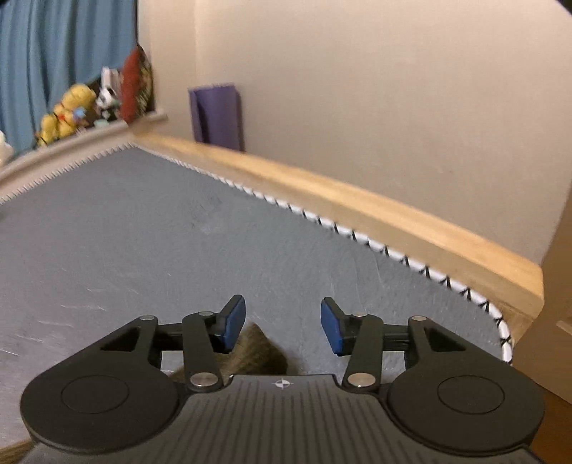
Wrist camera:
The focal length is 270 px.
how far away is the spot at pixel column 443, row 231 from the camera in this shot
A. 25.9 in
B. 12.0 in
B. 12.0 in
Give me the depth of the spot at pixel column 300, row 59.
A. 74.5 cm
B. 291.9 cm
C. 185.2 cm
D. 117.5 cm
A. 74.5 cm
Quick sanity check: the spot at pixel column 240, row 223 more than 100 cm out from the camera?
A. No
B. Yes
A. No
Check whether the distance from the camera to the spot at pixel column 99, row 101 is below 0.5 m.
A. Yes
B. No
B. No
